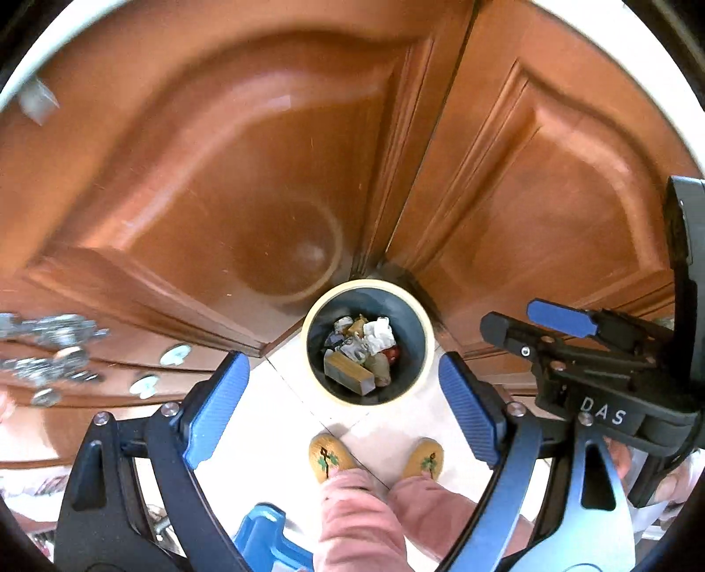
When the spot at pixel x=229, y=93 and the spot at pixel x=468, y=216 are compared by distance to the camera, the closer is the spot at pixel x=229, y=93.
From the camera's viewpoint, the closer of the spot at pixel x=542, y=186 and the spot at pixel x=273, y=429 is the spot at pixel x=542, y=186.
For the spot at pixel x=332, y=190 versus the spot at pixel x=187, y=96, closer to the camera is the spot at pixel x=187, y=96.
The range from the camera to the spot at pixel x=448, y=152 is 10.6 in.
As the crow flies, the spot at pixel x=542, y=186 to the spot at pixel x=332, y=190 is 8.1 in.
The spot at pixel x=468, y=216 lies at a distance from the spot at pixel x=448, y=152 of about 3.5 in.
The 3D distance between the spot at pixel x=187, y=96 and the spot at pixel x=229, y=93 comes to 0.8 in.
